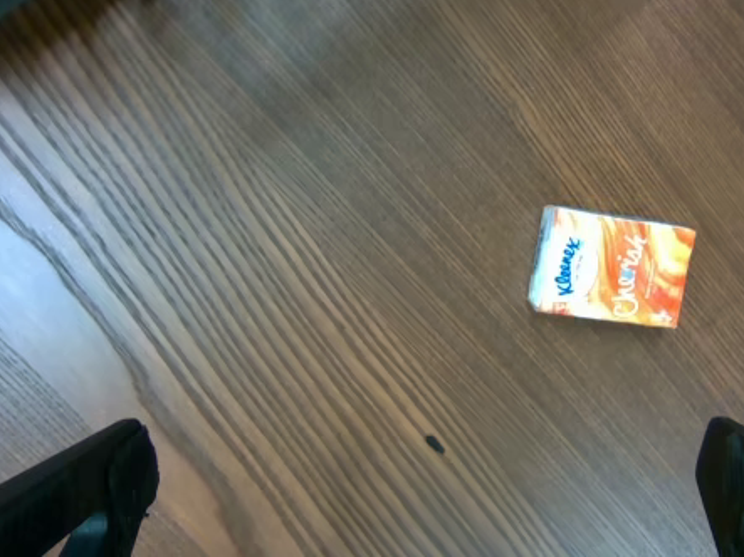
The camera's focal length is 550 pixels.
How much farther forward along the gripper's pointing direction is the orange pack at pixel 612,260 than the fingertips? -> 165 mm
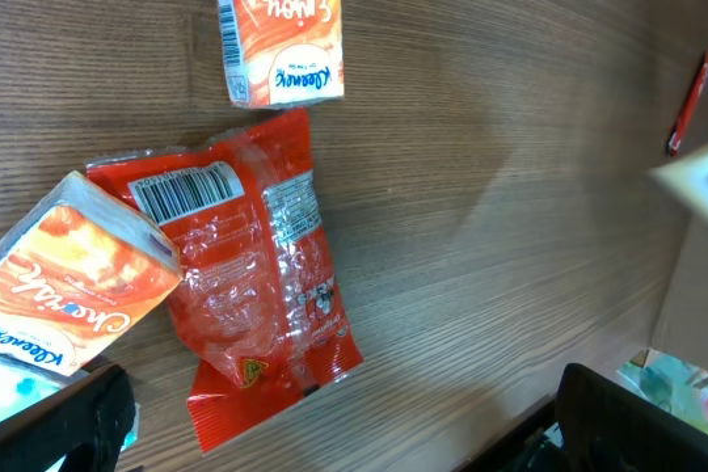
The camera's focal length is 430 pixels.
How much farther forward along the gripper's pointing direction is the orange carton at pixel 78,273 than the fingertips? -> 60 mm
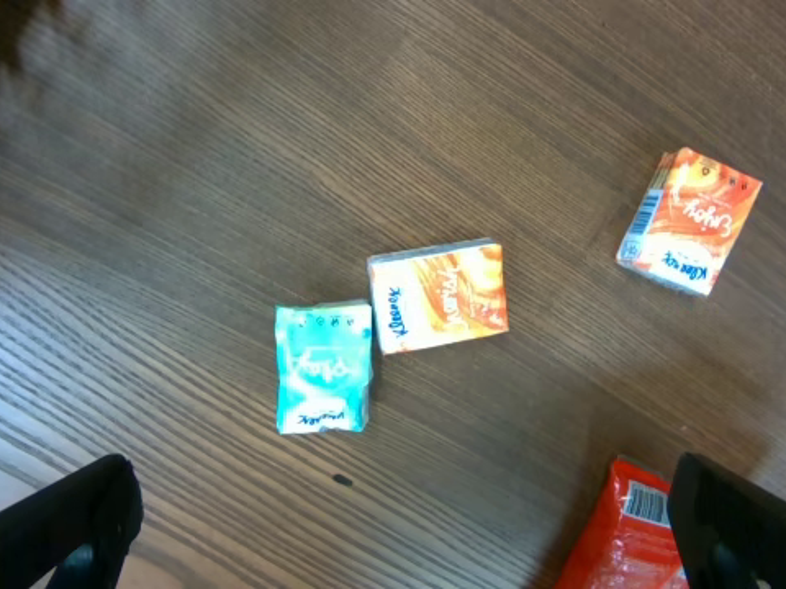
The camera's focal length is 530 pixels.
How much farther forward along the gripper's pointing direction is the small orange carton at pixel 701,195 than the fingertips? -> 222 mm
